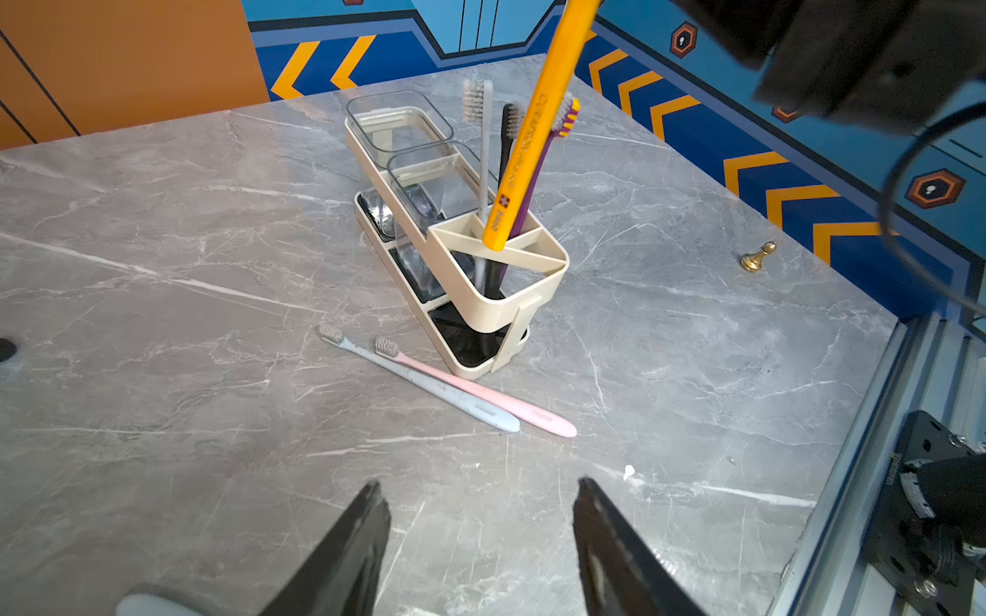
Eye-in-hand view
How far must the end effector move forward until its tips are level with the end cup at pixel 399,127?
0.299 m
How far must the end effector move forward until its tips are level with the yellow toothbrush at pixel 533,134?
0.117 m
How far must the end effector move forward until its tips are level with the pink toothbrush at pixel 480,391?
0.168 m
How far must the end effector move forward until its tips are level with the light blue toothbrush at pixel 427,384?
0.165 m
